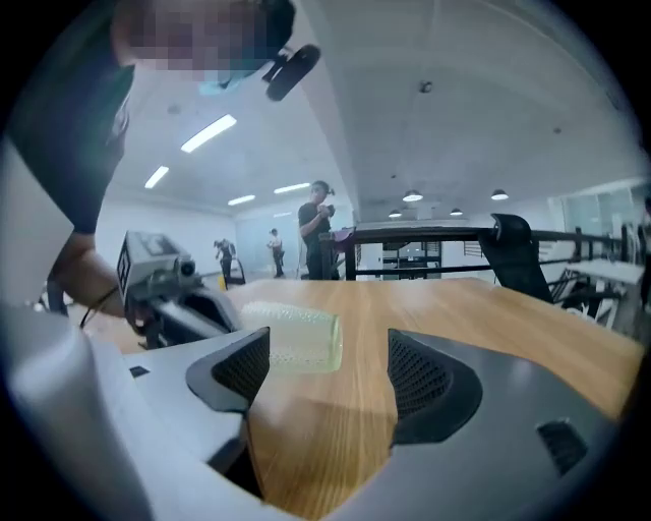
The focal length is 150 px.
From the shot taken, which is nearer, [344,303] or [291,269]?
[344,303]

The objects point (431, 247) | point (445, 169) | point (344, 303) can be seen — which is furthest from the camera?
point (431, 247)

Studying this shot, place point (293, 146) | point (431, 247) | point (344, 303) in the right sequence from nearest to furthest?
point (344, 303) < point (293, 146) < point (431, 247)

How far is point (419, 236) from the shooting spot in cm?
76.0

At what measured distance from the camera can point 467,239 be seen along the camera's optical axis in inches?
27.45

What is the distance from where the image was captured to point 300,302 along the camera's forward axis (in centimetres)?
49.6

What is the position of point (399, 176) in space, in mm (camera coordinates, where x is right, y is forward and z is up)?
(2422, 4492, 2667)

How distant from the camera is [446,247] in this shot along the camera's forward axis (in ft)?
19.052

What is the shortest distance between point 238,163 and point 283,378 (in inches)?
197.36

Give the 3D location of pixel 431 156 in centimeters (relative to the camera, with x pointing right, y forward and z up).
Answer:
(284.4, 321.8, 271.3)

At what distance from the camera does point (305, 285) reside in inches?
28.60

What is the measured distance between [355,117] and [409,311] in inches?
135.99

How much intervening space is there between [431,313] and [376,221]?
6742mm

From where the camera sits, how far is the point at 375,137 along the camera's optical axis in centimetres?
286.9

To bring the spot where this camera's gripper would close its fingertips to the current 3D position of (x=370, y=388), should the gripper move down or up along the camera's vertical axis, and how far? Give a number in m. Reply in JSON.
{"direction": "down", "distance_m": 0.115}

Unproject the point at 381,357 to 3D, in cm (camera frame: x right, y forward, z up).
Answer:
(8.9, 21.2, -16.3)

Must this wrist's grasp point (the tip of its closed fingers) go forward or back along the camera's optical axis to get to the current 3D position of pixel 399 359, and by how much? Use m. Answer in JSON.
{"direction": "back", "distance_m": 0.035}

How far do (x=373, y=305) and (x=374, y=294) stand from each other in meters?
0.102

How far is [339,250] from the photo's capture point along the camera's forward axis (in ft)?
2.965

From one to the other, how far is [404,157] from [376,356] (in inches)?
188.25

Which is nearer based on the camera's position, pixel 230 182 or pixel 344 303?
pixel 344 303

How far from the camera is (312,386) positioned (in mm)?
165

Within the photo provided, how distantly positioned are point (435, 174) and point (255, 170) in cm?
578.4

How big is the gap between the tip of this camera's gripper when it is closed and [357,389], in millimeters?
134

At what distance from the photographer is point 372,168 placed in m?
4.113

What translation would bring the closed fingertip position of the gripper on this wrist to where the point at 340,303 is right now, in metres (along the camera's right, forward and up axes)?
(0.050, 0.362, -0.096)

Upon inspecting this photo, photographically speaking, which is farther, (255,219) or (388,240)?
(255,219)
